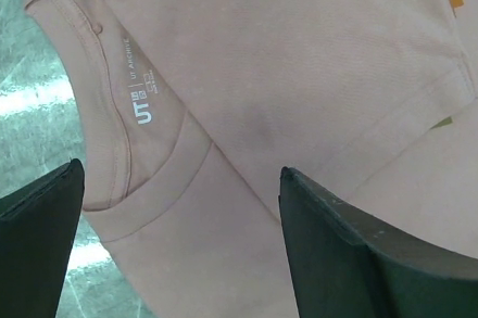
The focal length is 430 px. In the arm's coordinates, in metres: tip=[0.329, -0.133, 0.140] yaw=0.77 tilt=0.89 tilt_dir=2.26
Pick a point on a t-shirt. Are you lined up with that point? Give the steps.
T-shirt: at (250, 18)
Where the gripper would land if lowered straight down: (171, 152)
Gap right in the image: about 0.050 m
Gap up in the image: about 0.086 m
Image right, in the arm's axes = (cos(yaw), sin(yaw)) = (cos(0.77), sin(0.77)) = (0.718, 0.696)
Image up, in the arm's axes = (-sin(yaw), cos(yaw)) = (-0.696, 0.718)
Move = gap right * image right + gap up * image up = 0.050 * (0.718, 0.696) + 0.086 * (-0.696, 0.718) = (-0.024, 0.097) m
Target = tip + move = (0.329, -0.133) + (-0.024, 0.097) = (0.305, -0.036) m
Length of the move = sqrt((-0.024)^2 + 0.097^2) = 0.100 m
Lined up (within 0.02 m)? 0.100 >= 0.02, so no
